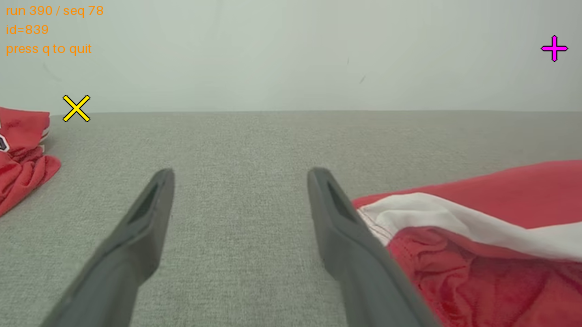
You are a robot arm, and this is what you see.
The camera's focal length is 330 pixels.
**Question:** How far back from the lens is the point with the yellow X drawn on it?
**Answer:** Approximately 24.8 in.

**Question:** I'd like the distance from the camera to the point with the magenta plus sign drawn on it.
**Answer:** It's roughly 28.0 in from the lens.

